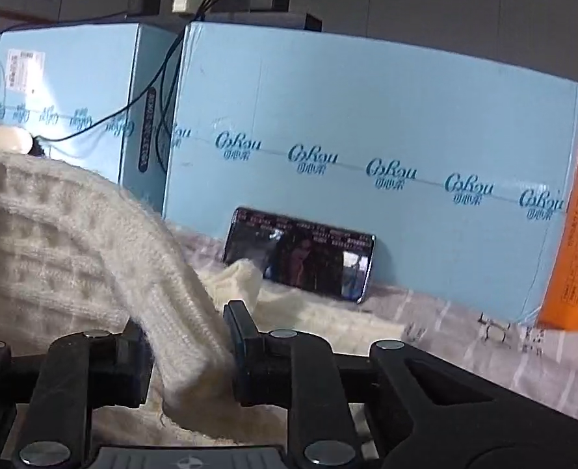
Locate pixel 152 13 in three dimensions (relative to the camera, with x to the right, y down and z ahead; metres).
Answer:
(-0.208, -0.354, 0.698)

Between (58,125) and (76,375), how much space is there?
69.3cm

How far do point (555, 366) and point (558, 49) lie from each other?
3.98m

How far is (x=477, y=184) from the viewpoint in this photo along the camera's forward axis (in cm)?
49.0

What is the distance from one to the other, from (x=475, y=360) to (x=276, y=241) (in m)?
0.26

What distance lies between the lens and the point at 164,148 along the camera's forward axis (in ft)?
2.16

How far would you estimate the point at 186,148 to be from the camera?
1.826 feet

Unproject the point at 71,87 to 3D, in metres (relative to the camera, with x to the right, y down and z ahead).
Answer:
(-0.316, -0.217, 0.639)

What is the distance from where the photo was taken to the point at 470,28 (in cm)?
364.4

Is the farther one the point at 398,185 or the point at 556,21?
the point at 556,21

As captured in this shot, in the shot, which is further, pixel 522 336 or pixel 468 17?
pixel 468 17

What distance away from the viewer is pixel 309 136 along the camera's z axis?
0.52m

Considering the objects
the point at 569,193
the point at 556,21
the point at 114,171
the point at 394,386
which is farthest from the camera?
the point at 556,21

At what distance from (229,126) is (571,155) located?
1.283 feet

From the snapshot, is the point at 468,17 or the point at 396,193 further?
the point at 468,17

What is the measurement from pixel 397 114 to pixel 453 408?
1.509 feet

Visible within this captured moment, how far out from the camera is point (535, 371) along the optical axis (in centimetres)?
34.5

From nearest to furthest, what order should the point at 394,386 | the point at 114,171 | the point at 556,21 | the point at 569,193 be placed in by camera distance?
the point at 394,386 → the point at 569,193 → the point at 114,171 → the point at 556,21

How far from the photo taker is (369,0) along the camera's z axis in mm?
3939

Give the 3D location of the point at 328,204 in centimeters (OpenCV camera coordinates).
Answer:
(4.3, -3.2, 53.0)

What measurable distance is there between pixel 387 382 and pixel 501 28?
4.26 m

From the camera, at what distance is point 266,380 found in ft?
0.31

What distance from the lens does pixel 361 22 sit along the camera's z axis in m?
4.00
